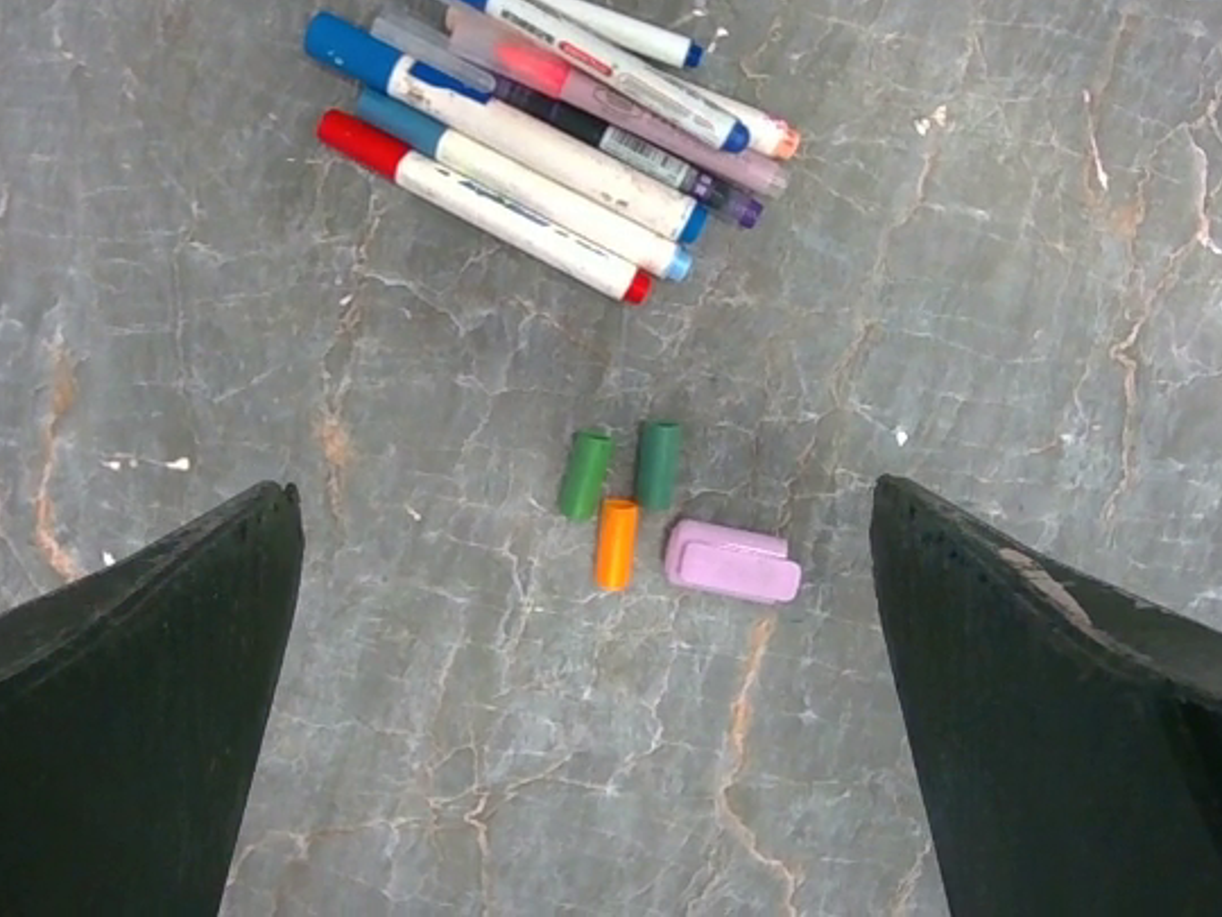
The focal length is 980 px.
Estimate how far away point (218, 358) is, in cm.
34.4
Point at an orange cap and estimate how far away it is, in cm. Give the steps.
Location: (616, 510)
Opposite edges: (612, 590), (620, 500)
Size in the image = √((620 - 612)² + (590 - 500)²) = 90 px
Actual size ≈ 3.2 cm
Depth = focal length · actual size / size in the image = 980 · 3.2 / 90 = 34.8 cm
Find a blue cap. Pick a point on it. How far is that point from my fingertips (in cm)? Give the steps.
Where the fingertips would meet: pixel (581, 499), depth ≈ 14.9 cm
Blue cap: pixel (390, 114), depth ≈ 32.1 cm
Forward = object depth - fingertip depth = 32.1 - 14.9 = 17.2 cm
Right of the fingertips ≈ -6.5 cm
Down from the fingertips ≈ -10.5 cm
Straight-line distance = √(forward² + right² + down²) = √(17.2² + (-6.5)² + (-10.5)²) = 21.2 cm
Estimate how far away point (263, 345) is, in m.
0.343
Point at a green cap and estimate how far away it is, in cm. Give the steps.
Location: (589, 458)
Opposite edges: (574, 518), (596, 430)
Size in the image = √((596 - 574)² + (518 - 430)²) = 91 px
Actual size ≈ 3.2 cm
Depth = focal length · actual size / size in the image = 980 · 3.2 / 91 = 34.5 cm
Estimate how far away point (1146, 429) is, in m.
0.342
